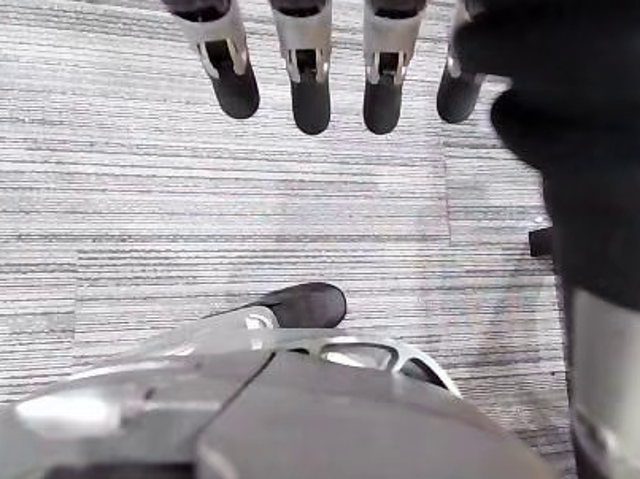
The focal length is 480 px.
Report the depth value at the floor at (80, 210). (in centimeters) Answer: Around 56.7 cm.
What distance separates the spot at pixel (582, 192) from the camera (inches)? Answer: Around 2.3 in.
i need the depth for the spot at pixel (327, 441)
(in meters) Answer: Around 0.108 m.
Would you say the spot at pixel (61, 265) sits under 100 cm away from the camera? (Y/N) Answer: Y.
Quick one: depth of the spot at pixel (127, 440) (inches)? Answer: Around 4.8 in.
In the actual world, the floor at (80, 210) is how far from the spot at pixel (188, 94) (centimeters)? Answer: Around 18.5 cm.
